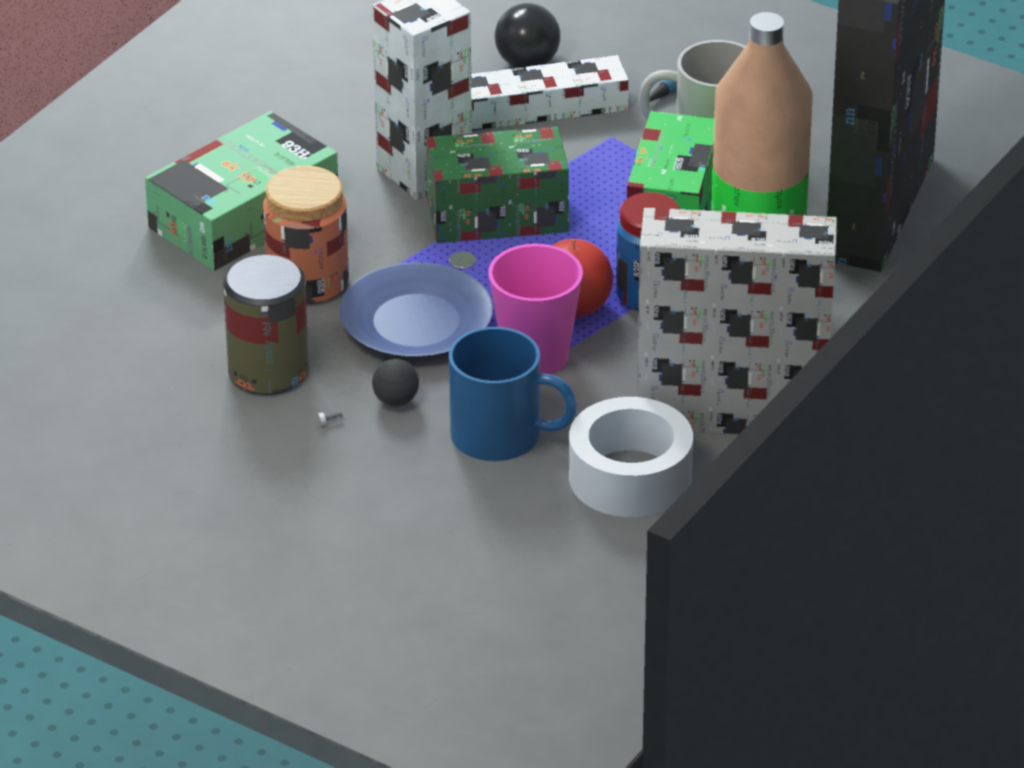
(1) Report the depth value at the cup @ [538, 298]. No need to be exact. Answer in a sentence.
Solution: In camera coordinates, the cup @ [538, 298] has a depth of 3.9m.
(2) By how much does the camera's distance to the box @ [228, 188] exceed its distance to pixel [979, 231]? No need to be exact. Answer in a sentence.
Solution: From the camera, the box @ [228, 188] is more distant than pixel [979, 231] by 0.6m.
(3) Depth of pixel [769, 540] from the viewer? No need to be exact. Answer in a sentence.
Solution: The depth of pixel [769, 540] is 3.3m.
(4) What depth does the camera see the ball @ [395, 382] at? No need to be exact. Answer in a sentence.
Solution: The distance from the camera to the ball @ [395, 382] is 3.8m.
